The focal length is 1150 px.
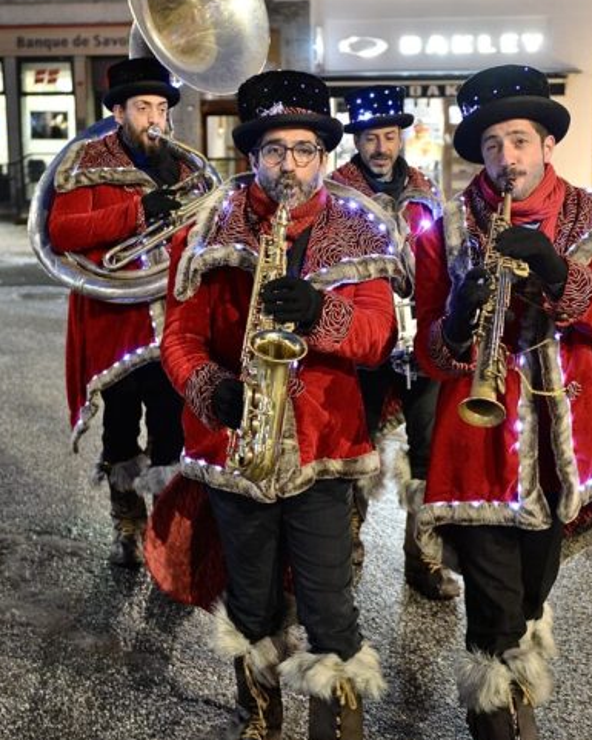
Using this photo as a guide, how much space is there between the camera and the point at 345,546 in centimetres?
339

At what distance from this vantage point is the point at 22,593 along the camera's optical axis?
5033mm

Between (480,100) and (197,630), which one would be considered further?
(197,630)

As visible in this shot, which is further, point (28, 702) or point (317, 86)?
point (28, 702)

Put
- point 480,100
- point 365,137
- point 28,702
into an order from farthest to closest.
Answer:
1. point 365,137
2. point 28,702
3. point 480,100

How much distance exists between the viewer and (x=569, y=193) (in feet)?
10.9

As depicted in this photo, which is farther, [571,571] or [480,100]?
[571,571]

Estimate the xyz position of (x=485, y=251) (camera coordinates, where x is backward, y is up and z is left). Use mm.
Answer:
(-3137, 323, -517)

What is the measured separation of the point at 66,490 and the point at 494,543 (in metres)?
3.76

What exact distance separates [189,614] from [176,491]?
1.19 meters

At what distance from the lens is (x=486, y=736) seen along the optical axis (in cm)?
323

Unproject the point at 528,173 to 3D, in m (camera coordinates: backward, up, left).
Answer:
(-3.18, 0.54, -0.64)

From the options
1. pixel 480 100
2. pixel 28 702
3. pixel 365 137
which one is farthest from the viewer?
pixel 365 137

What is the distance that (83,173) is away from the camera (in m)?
4.99

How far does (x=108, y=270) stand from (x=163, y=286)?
0.84 ft

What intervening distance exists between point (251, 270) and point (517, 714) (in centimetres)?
148

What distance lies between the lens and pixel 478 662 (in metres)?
3.26

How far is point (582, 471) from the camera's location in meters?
3.28

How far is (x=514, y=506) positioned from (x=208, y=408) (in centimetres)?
91

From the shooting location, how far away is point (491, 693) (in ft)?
10.5

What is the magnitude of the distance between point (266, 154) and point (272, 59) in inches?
867

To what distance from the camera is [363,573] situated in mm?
5271

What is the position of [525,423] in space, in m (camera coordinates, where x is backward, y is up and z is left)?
(-3.26, -0.15, -0.65)
